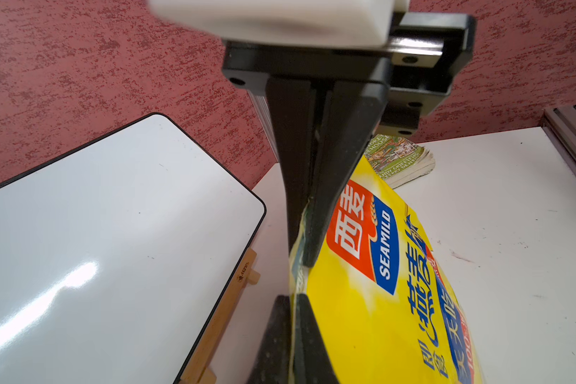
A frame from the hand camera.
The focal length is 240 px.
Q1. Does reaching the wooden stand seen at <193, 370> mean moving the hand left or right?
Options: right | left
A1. left

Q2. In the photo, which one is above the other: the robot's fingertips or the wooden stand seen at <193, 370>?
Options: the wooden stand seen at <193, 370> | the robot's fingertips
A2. the robot's fingertips

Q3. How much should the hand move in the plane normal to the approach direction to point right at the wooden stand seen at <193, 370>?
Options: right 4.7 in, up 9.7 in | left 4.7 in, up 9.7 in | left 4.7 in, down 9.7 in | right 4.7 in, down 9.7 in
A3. left 4.7 in, down 9.7 in

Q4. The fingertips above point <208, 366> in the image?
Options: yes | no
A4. yes

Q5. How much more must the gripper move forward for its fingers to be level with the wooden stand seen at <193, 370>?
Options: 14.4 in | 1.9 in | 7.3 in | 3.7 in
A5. 3.7 in

